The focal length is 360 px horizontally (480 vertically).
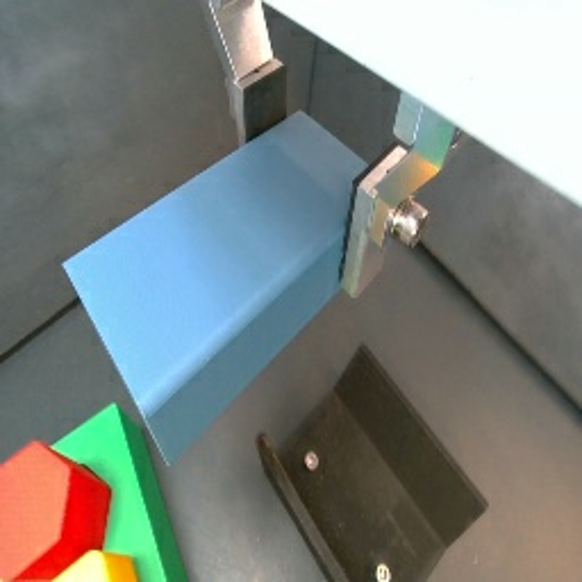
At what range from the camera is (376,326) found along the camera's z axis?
0.335 metres

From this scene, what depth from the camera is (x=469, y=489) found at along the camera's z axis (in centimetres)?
24.3

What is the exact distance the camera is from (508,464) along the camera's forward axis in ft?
0.930

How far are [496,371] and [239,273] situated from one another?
0.957 ft

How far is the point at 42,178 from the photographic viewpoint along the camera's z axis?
12.54 inches

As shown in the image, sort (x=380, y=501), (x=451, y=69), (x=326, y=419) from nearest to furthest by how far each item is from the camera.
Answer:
1. (x=451, y=69)
2. (x=380, y=501)
3. (x=326, y=419)

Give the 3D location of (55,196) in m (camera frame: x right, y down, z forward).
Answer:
(-0.210, -0.067, 0.325)

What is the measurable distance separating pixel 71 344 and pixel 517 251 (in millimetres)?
412

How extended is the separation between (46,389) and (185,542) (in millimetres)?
165

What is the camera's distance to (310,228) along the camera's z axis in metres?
0.125

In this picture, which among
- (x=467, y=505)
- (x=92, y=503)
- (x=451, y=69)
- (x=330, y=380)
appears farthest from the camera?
(x=330, y=380)

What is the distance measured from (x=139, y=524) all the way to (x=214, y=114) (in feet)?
0.976

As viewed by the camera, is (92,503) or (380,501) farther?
(380,501)

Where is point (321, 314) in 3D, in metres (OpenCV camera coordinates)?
(0.036, 0.015, 0.340)

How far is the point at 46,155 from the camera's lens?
318 millimetres

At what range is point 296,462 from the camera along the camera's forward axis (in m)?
0.281

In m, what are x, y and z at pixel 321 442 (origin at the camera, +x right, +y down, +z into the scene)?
(0.030, 0.090, 0.287)

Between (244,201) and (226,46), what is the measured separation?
1.75 inches

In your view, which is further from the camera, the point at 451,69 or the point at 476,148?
the point at 476,148

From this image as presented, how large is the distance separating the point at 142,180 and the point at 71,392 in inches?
6.43

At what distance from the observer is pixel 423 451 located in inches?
10.25

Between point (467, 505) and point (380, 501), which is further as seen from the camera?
point (380, 501)

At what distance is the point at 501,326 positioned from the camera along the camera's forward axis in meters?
0.329
